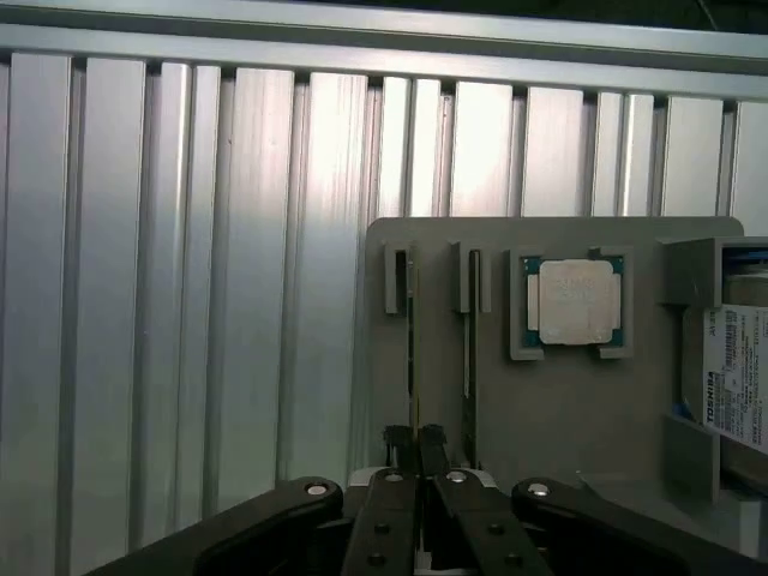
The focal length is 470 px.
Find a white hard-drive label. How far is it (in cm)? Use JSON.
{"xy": [735, 373], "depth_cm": 21.4}
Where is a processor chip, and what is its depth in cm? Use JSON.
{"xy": [575, 299], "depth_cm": 24.2}
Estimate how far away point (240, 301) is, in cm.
25.9
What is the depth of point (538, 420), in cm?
25.6
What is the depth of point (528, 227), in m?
0.254
